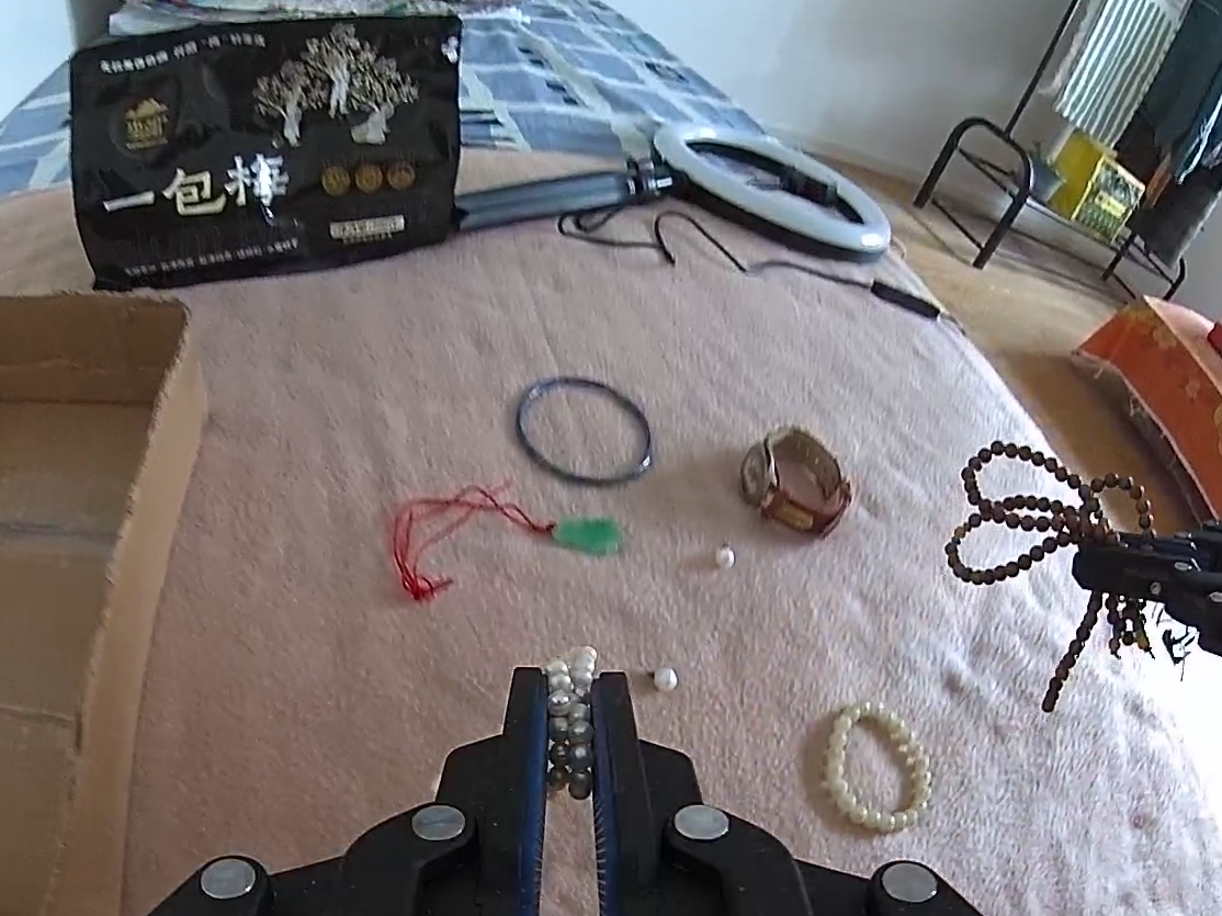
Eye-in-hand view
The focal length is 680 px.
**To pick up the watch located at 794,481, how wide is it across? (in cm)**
5.9 cm.

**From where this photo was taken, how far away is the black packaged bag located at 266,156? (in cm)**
32.2 cm.

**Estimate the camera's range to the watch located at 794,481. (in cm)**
34.7 cm.

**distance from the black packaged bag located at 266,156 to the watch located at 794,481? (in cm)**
35.0 cm.

